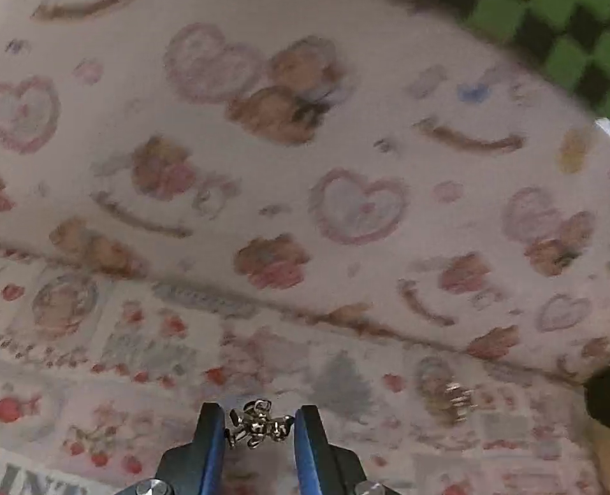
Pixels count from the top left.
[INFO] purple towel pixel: Not visible.
[INFO] the surface at (122, 478)/the surface at (377, 424) farther from lens: The surface at (377, 424).
[INFO] pixel of the small silver trinket: (257, 429)
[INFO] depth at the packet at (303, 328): Packet not visible.
[INFO] range to the printed sheet at (2, 463): 78 millimetres.
